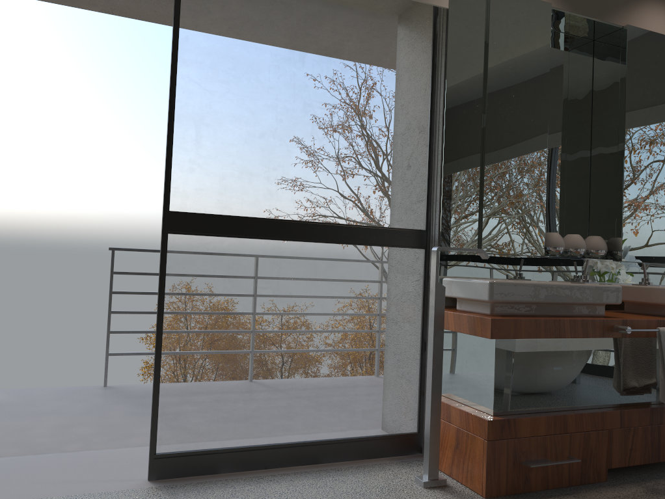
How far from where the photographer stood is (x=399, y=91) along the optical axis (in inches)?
294

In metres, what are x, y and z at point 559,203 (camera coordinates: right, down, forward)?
(1.31, -0.26, 3.32)

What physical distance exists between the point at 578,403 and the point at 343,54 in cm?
668

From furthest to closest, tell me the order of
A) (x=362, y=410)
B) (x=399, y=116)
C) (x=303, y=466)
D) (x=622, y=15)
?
(x=399, y=116) > (x=362, y=410) > (x=622, y=15) > (x=303, y=466)

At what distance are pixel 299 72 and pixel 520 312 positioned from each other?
3.34 metres

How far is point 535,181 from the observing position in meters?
2.96

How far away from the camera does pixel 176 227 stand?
236 cm

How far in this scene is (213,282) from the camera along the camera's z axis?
472 cm

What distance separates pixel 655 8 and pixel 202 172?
3.46m

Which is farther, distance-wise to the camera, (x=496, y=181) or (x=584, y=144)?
(x=584, y=144)

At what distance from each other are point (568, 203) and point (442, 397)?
1.45 metres

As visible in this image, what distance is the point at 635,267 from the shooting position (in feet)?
10.7

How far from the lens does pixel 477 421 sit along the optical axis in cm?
234

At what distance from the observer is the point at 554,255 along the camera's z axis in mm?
3086

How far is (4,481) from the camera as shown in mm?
2242

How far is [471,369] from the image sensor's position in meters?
2.50

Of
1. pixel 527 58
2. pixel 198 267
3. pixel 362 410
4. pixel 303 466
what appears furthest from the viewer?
pixel 362 410

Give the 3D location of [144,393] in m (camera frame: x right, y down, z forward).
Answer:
(-1.23, 0.94, 3.79)

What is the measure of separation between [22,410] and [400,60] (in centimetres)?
582

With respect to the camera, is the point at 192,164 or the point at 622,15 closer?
the point at 622,15

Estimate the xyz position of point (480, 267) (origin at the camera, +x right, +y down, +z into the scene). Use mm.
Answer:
(728, 86, 2841)

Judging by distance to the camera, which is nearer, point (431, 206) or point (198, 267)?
point (431, 206)

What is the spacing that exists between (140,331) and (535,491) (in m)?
2.75
